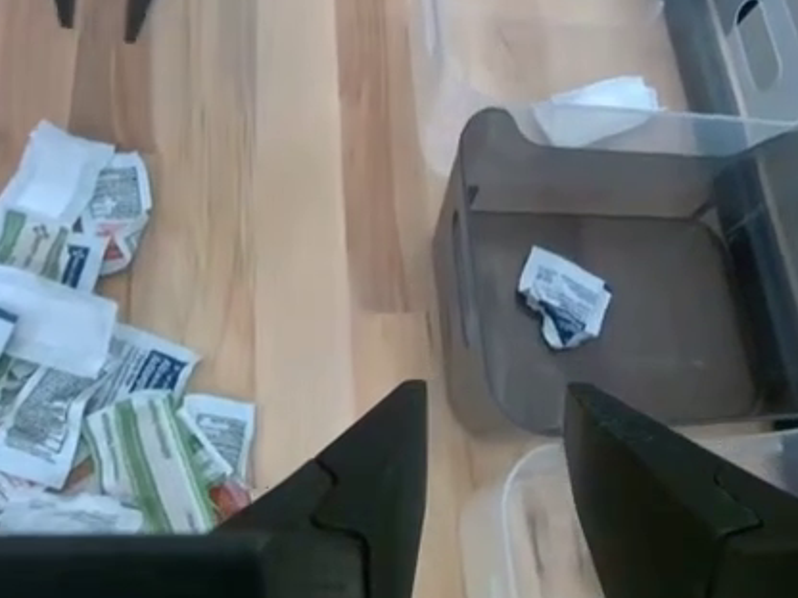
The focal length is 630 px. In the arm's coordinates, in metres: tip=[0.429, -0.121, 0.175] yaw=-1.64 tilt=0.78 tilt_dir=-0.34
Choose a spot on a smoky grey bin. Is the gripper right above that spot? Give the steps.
Smoky grey bin: at (630, 278)
Going straight down, the gripper lands at: (360, 491)
Gap right in the picture ≈ 0.141 m
Gap up in the picture ≈ 0.114 m
Picture right, in the arm's axes = (cos(yaw), sin(yaw)) = (cos(-1.64), sin(-1.64)) = (-0.069, -0.998)
Picture up, in the arm's axes = (-sin(yaw), cos(yaw)) = (0.998, -0.069)
Move = gap right · picture right + gap up · picture up = 0.141 · (-0.069, -0.998) + 0.114 · (0.998, -0.069) = (0.104, -0.149) m
Goal = tip + move = (0.429, -0.121) + (0.104, -0.149) = (0.533, -0.270) m
Length of the move = √(0.104² + (-0.149)²) = 0.182 m
Lined up (within 0.02 m)? 0.182 ≥ 0.02, so no
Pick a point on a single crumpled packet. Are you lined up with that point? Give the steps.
Single crumpled packet: at (561, 298)
Going straight down, the gripper lands at: (360, 491)
Gap right in the picture ≈ 0.094 m
Gap up in the picture ≈ 0.093 m
Picture right, in the arm's axes = (cos(yaw), sin(yaw)) = (cos(-1.64), sin(-1.64)) = (-0.069, -0.998)
Picture up, in the arm's axes = (-sin(yaw), cos(yaw)) = (0.998, -0.069)
Move = gap right · picture right + gap up · picture up = 0.094 · (-0.069, -0.998) + 0.093 · (0.998, -0.069) = (0.086, -0.100) m
Goal = tip + move = (0.429, -0.121) + (0.086, -0.100) = (0.515, -0.221) m
Length of the move = √(0.086² + (-0.100)²) = 0.132 m
Lined up (within 0.02 m)? 0.132 ≥ 0.02, so no
